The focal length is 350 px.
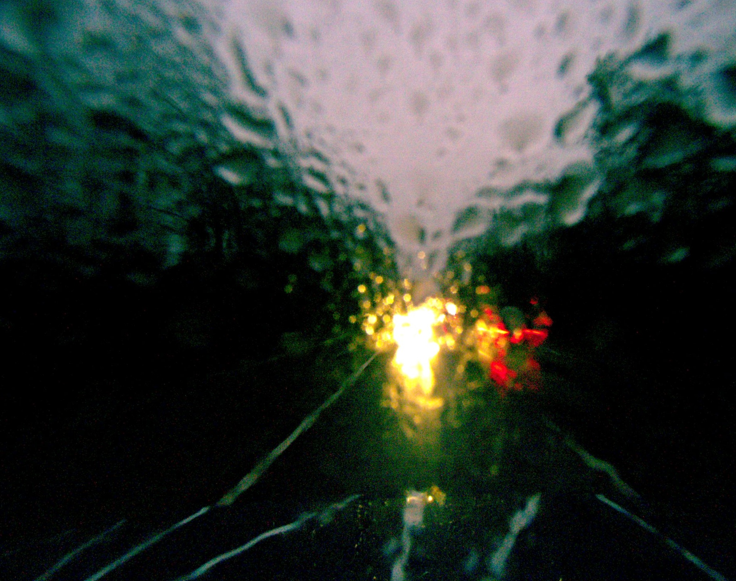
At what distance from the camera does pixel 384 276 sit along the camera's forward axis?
79.8 metres

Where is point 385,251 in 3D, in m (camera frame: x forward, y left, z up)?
(56.99, -2.91, 6.07)

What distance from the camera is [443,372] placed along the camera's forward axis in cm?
948

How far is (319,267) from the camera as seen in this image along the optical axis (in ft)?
132

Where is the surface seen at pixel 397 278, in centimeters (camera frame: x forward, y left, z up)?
(7464, -628, 247)

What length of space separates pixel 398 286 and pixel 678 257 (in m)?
58.5

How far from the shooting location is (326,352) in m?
15.8

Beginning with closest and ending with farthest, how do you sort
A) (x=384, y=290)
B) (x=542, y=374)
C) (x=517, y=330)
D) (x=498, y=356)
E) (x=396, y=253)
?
1. (x=542, y=374)
2. (x=517, y=330)
3. (x=498, y=356)
4. (x=396, y=253)
5. (x=384, y=290)

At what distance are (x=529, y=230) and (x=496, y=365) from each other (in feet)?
200

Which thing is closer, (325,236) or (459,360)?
(459,360)

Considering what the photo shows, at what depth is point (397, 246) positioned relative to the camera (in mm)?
66801

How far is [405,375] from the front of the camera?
9004mm

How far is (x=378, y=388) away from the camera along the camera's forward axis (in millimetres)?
7764

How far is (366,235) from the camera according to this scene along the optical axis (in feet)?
221

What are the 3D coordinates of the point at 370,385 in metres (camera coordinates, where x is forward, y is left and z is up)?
(8.15, -0.05, -2.20)

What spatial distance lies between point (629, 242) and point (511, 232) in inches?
1341

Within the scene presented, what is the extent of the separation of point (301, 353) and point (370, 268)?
51810 mm

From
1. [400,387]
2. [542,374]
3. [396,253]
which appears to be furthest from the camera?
[396,253]

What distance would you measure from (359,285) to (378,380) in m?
45.6

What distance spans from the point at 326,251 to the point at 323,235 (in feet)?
11.6

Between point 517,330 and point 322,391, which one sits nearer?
point 322,391

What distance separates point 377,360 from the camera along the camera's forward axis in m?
12.5
